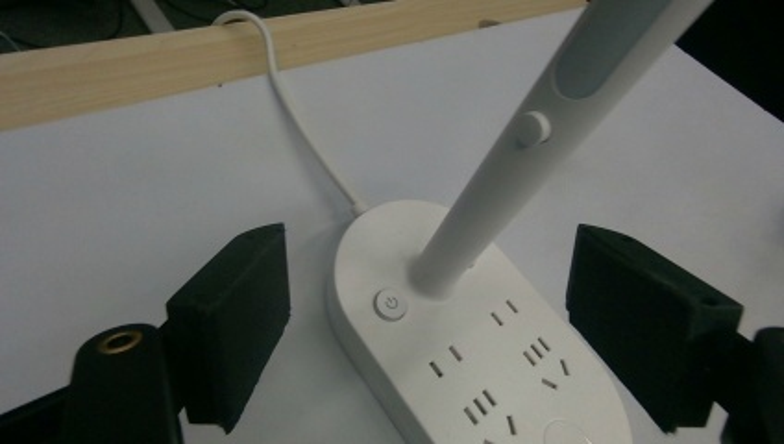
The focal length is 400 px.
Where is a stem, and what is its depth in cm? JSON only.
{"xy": [500, 176], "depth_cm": 13.3}
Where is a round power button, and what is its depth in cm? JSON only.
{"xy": [389, 306], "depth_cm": 19.0}
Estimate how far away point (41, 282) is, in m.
0.186
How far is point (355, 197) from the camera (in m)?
0.243
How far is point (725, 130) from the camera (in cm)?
44.9
